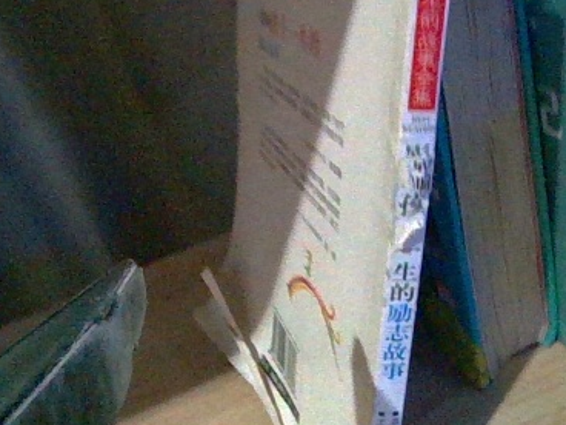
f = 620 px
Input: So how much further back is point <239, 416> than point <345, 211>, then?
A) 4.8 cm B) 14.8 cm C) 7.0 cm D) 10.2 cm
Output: D
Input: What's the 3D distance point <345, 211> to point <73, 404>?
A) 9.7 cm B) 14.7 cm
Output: A
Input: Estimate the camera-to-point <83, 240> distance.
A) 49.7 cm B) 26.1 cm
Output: A
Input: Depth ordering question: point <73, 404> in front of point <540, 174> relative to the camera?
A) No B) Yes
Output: B
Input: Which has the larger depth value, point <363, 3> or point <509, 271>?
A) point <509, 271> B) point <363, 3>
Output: A
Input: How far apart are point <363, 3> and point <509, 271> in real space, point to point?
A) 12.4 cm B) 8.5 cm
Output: A
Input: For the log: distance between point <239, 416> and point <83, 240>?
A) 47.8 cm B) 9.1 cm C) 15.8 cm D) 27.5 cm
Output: D
